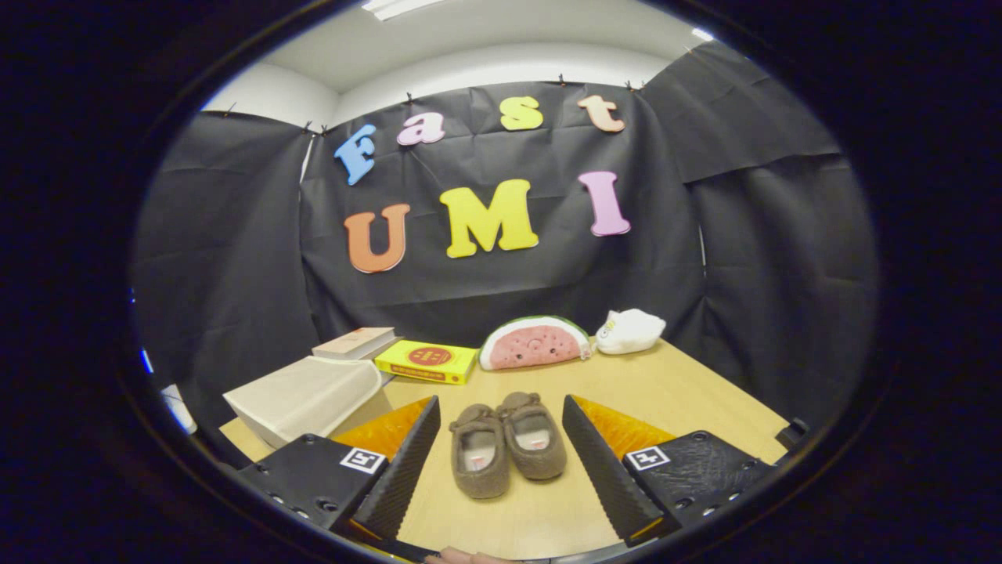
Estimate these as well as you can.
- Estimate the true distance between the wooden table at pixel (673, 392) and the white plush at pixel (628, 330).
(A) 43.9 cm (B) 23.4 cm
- B
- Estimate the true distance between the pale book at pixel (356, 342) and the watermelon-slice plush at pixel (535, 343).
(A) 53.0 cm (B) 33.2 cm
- A
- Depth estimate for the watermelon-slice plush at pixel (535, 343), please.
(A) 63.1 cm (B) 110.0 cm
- A
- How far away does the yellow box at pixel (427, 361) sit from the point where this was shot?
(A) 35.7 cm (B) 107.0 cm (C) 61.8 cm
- C
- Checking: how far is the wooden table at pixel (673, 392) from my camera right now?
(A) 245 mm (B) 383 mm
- B
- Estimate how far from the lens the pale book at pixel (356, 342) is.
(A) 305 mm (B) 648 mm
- B
